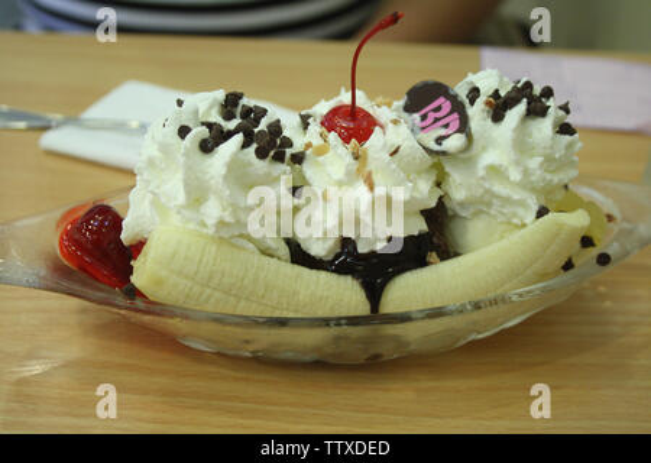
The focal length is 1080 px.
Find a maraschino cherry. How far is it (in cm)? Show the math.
Position in the image: (350, 112)
Opposite edges: (343, 141), (391, 13)
Size in pixels = √((391 − 343)² + (141 − 13)²) = 137 px
Actual size ≈ 5.1 cm
Depth = focal length × actual size ÷ size in pixels = 1080 × 5.1 ÷ 137 = 40.2 cm
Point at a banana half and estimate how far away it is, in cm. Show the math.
Position in the image: (332, 292)
Opposite edges: (132, 279), (575, 249)
Size in pixels = √((575 − 132)² + (279 − 249)²) = 444 px
Actual size ≈ 15.5 cm
Depth = focal length × actual size ÷ size in pixels = 1080 × 15.5 ÷ 444 = 37.7 cm
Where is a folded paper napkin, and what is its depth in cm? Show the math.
Position in the image: (120, 139)
Opposite edges: (42, 148), (291, 110)
Size in pixels = √((291 − 42)² + (148 − 110)²) = 252 px
Actual size ≈ 12.9 cm
Depth = focal length × actual size ÷ size in pixels = 1080 × 12.9 ÷ 252 = 55.3 cm
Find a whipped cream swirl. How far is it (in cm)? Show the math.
Position in the image: (203, 175)
Opposite edges: (129, 204), (301, 136)
Size in pixels = √((301 − 129)² + (204 − 136)²) = 185 px
Actual size ≈ 6.5 cm
Depth = focal length × actual size ÷ size in pixels = 1080 × 6.5 ÷ 185 = 37.9 cm
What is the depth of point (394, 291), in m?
0.383
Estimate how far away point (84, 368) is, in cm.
39.7
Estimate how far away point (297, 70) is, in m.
0.655
